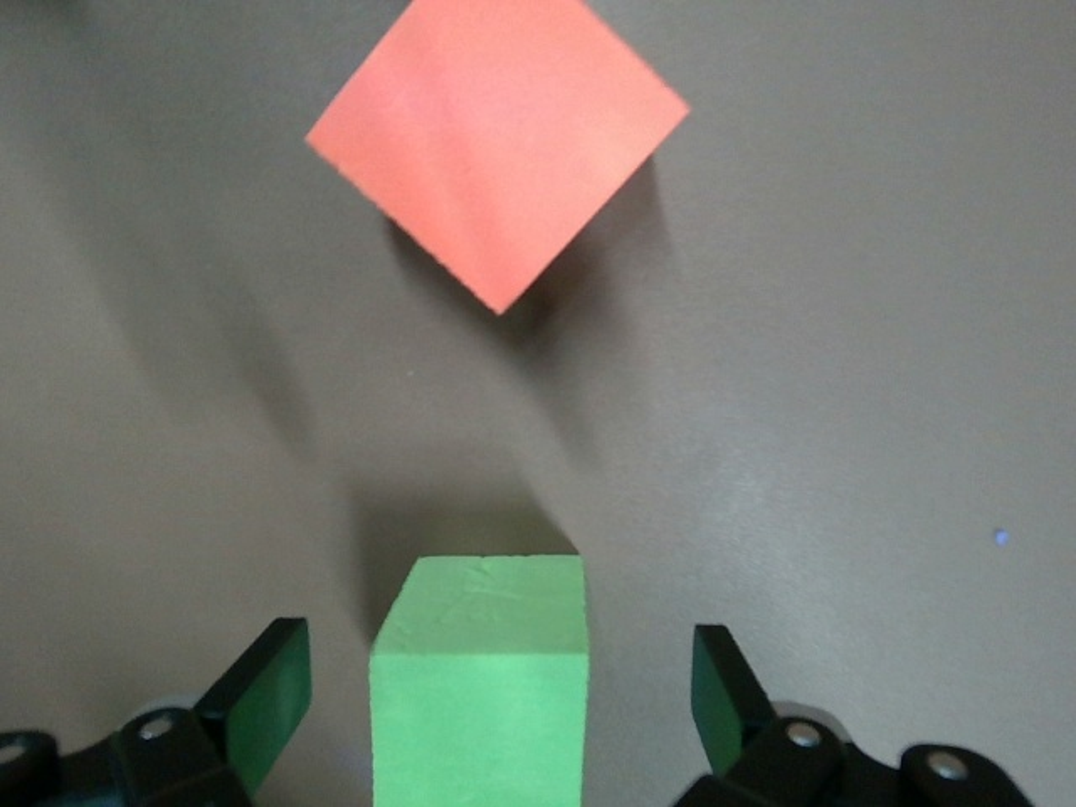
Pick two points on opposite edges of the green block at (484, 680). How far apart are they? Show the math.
Actual span ≈ 5.8 cm
Endpoints: (369, 680), (587, 680)
Span in pixels = 587 - 369 = 218 px
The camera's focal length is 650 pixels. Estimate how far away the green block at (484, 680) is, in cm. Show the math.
Distance from the camera = focal length × actual span / span in pixels = 650 × 5.8 / 218 = 17.3 cm
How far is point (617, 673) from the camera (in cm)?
24.0
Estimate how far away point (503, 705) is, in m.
0.17
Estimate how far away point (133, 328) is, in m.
0.21
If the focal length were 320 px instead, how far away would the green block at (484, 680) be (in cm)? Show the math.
Distance from the camera = focal length × actual span / span in pixels = 320 × 5.8 / 218 = 8.5 cm
